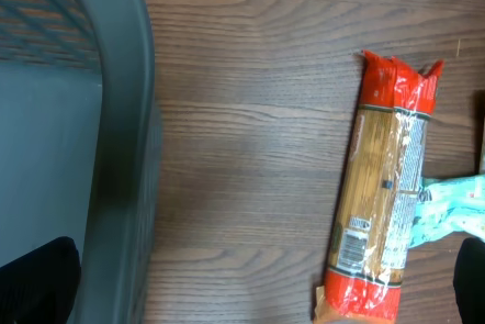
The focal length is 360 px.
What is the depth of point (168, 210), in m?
0.392
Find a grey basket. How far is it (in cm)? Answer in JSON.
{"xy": [36, 135], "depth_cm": 36.2}
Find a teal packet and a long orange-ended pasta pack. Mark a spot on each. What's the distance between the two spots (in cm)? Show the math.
Teal packet: pixel (465, 203), depth ~ 38.8 cm
Long orange-ended pasta pack: pixel (359, 294), depth ~ 37.6 cm
Difference across the image ~ 15.3 cm
Depth difference = 38.8 - 37.6 = 1.2 cm
Distance = sqrt(difference across the image**2 + depth difference**2) = sqrt(15.3**2 + 1.2**2) = 15.3 cm
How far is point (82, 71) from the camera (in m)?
0.365
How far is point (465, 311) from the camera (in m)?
0.085
